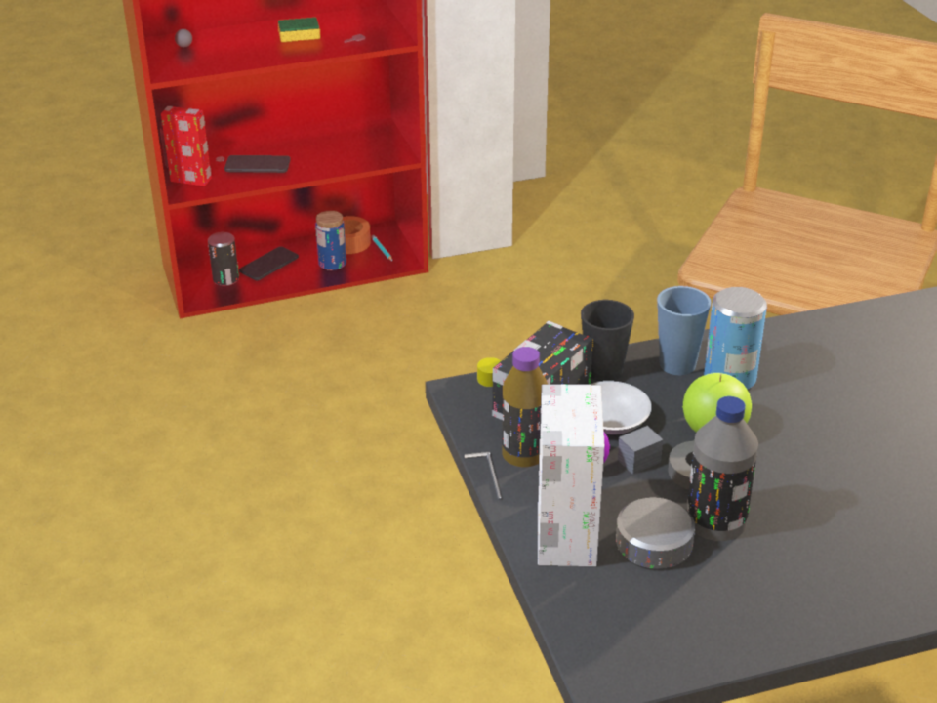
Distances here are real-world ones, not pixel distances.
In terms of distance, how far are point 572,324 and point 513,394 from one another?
185.3 cm

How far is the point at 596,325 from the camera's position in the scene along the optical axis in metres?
1.86

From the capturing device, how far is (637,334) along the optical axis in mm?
3462

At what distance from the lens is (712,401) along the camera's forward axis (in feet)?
5.61

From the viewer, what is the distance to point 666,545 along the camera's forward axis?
1555 mm

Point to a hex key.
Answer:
[491, 468]

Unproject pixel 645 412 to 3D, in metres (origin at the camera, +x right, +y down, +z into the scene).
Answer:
(0.217, 0.075, 1.767)

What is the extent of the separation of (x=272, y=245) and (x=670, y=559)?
237.9 centimetres

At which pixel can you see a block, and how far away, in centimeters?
[639, 449], 168.6 centimeters

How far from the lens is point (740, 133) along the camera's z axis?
169.22 inches

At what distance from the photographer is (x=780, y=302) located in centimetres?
275.0

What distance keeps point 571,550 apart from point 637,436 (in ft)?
0.66

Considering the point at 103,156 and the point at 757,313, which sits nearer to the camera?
the point at 757,313

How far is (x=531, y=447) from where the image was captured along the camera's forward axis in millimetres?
1698

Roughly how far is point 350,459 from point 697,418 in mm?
1477

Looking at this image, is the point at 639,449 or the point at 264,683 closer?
the point at 639,449

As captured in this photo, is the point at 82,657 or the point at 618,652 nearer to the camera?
the point at 618,652

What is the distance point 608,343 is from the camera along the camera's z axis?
5.918ft

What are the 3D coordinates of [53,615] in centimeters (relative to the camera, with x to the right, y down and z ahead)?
(-78.4, 49.8, 272.7)
